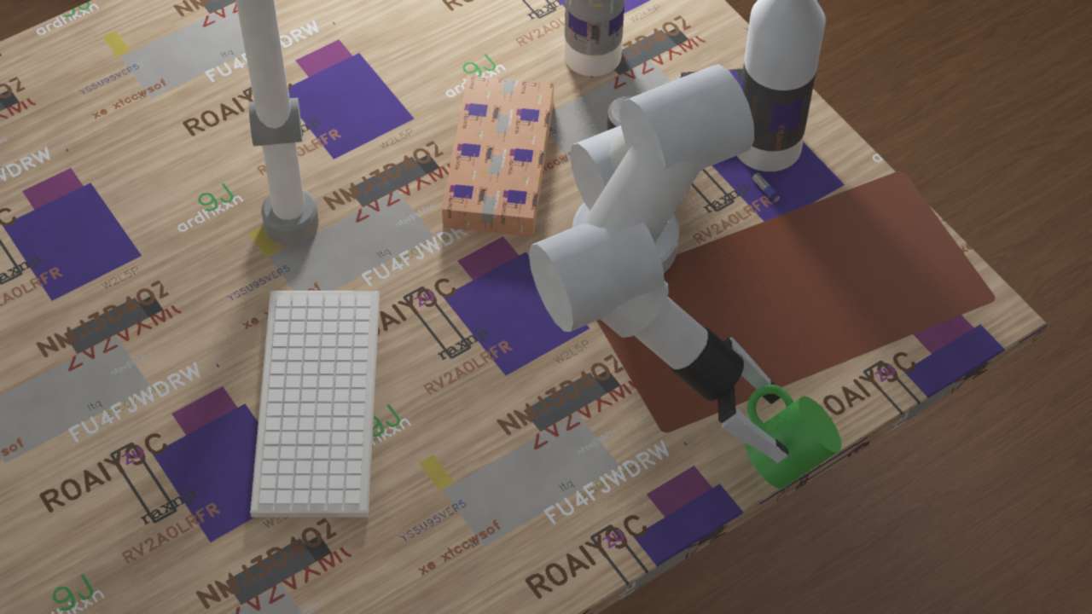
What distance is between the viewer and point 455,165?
2.419 meters

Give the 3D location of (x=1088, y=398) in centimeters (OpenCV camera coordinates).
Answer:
(90.4, 15.3, 326.1)

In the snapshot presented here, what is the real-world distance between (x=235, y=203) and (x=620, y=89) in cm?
52.0

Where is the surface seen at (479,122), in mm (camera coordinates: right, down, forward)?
(-83, -232, 2459)

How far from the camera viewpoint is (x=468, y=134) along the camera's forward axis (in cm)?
244.8

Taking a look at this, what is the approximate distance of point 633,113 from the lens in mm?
2046

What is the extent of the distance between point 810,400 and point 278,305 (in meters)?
0.638

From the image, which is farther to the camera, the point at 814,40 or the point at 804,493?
the point at 804,493

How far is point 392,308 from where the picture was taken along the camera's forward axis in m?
2.341

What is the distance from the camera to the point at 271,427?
7.296 feet

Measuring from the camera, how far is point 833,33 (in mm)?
3723

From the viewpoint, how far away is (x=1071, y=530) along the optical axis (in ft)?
10.231

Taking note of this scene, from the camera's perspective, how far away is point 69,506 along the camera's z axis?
7.157ft

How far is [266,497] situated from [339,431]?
11.4 centimetres

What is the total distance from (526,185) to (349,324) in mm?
286

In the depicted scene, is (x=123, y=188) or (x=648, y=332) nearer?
(x=648, y=332)

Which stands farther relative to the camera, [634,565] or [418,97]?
[418,97]
